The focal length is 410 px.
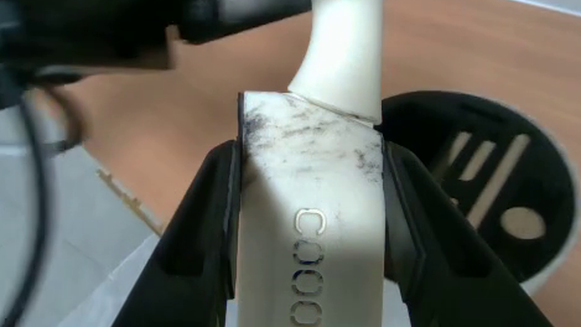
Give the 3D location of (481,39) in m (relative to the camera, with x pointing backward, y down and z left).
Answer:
(-0.643, -0.198, -0.303)

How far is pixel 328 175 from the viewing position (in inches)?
5.25

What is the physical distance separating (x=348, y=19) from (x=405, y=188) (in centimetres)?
6.7

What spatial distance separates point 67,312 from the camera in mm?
1282

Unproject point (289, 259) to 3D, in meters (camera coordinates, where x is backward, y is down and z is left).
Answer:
(-0.128, 0.031, 0.000)

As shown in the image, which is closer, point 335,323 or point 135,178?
point 335,323

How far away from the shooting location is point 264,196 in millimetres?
132

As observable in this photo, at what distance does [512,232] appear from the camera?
0.226m

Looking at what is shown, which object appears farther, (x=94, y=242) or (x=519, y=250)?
(x=94, y=242)

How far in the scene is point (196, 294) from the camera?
7.7cm

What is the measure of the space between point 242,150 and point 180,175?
45.1 cm

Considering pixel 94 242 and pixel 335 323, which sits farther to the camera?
pixel 94 242

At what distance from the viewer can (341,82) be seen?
14.2cm

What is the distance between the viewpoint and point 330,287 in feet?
0.417

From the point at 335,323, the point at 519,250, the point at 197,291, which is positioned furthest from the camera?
the point at 519,250

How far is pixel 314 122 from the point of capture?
0.139m

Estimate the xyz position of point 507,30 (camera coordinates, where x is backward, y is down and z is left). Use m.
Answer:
(-0.645, -0.213, -0.345)

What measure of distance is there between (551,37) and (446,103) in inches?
17.86

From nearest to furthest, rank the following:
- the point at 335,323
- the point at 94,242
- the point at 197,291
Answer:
the point at 197,291, the point at 335,323, the point at 94,242

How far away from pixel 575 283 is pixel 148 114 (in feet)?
2.023

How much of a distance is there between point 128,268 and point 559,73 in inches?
52.66

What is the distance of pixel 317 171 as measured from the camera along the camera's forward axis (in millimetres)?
134

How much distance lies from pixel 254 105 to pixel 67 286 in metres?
1.356
